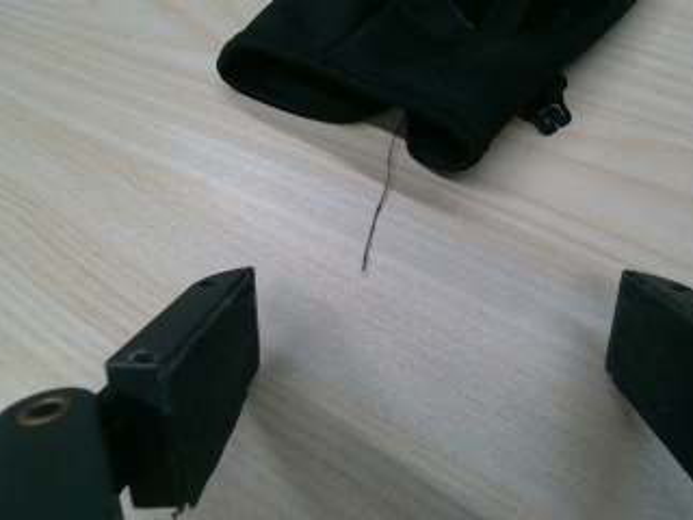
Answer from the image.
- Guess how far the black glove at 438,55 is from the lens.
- The black glove at 438,55 appears at a camera distance of 132 millimeters.
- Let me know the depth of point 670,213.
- The estimated depth of point 670,213 from the camera is 118 millimeters.
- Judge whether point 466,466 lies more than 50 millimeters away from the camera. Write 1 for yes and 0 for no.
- 1
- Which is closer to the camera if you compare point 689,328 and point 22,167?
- Comparing point 689,328 with point 22,167, the nearer to the camera is point 689,328.
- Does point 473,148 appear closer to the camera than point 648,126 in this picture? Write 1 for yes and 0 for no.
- 1
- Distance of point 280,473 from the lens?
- From the lens, point 280,473 is about 97 millimeters away.
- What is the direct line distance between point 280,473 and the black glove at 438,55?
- Going straight from point 280,473 to the black glove at 438,55 covers 115 millimeters.
